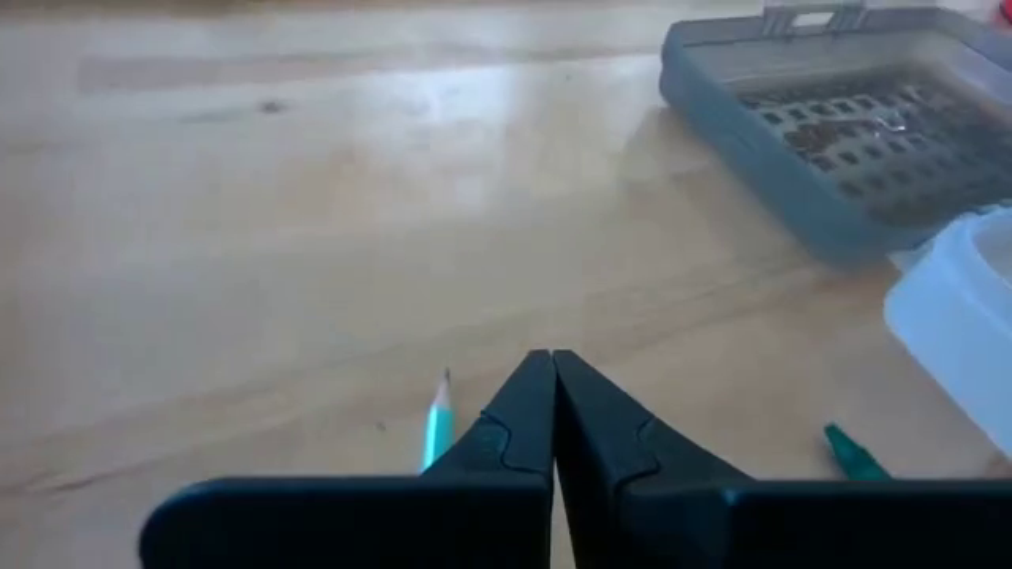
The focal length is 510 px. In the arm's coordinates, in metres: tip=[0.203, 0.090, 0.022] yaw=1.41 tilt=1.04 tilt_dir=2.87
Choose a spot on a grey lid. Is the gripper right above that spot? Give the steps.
Grey lid: pixel (830, 119)
Going straight down, the gripper lands at: (523, 440)
Offset right in the picture ≈ 0.159 m
Offset up in the picture ≈ 0.176 m
Picture right, in the arm's axes = (cos(yaw), sin(yaw)) = (cos(1.41), sin(1.41)) = (0.160, 0.987)
Picture up, in the arm's axes = (-sin(yaw), cos(yaw)) = (-0.987, 0.160)
Move = offset right · picture right + offset up · picture up = 0.159 · (0.160, 0.987) + 0.176 · (-0.987, 0.160) = (-0.148, 0.185) m
Goal = tip + move = (0.203, 0.090) + (-0.148, 0.185) = (0.055, 0.275) m
Distance to move = √((-0.148)² + 0.185²) = 0.237 m
Lined up (within 0.02 m)? 0.237 ≥ 0.02, so no
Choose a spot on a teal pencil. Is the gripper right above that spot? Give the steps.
Teal pencil: pixel (435, 430)
Going straight down, the gripper lands at: (523, 440)
Offset right in the picture ≈ -0.024 m
Offset up in the picture ≈ 0.001 m
Picture right, in the arm's axes = (cos(yaw), sin(yaw)) = (cos(1.41), sin(1.41)) = (0.160, 0.987)
Picture up, in the arm's axes = (-sin(yaw), cos(yaw)) = (-0.987, 0.160)
Move = offset right · picture right + offset up · picture up = -0.024 · (0.160, 0.987) + 0.001 · (-0.987, 0.160) = (-0.005, -0.024) m
Goal = tip + move = (0.203, 0.090) + (-0.005, -0.024) = (0.198, 0.066) m
Distance to move = √((-0.005)² + (-0.024)²) = 0.025 m
Lined up (within 0.02 m)? 0.025 ≥ 0.02, so no
